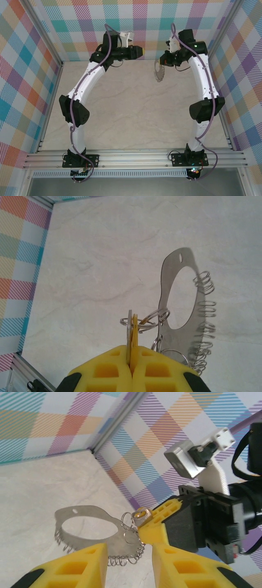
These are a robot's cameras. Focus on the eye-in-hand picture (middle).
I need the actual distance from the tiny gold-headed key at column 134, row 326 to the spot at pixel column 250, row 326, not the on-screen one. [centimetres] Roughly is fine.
32 cm

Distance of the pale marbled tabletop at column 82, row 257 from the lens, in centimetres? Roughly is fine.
57 cm

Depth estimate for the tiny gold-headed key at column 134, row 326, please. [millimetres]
81 mm

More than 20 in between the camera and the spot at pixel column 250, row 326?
nope

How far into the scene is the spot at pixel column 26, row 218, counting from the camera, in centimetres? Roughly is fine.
68 cm

